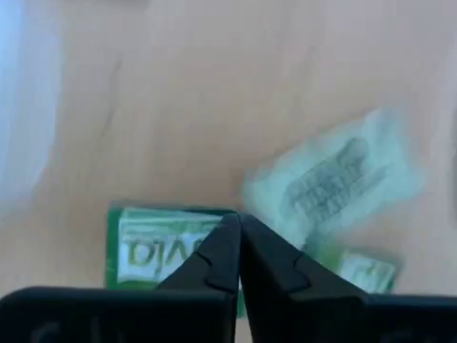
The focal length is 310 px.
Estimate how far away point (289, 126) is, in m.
0.109
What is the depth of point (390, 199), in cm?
11.0
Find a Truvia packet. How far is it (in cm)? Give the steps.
Position in the image: (347, 172)
Endpoints: (255, 215), (406, 149)
Size in the image = sqrt((406 - 255)^2 + (215 - 149)^2) = 165 px
True size: about 6.1 cm
Depth = focal length * true size / size in the image = 310 * 6.1 / 165 = 11.5 cm
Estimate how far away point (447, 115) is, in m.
0.113
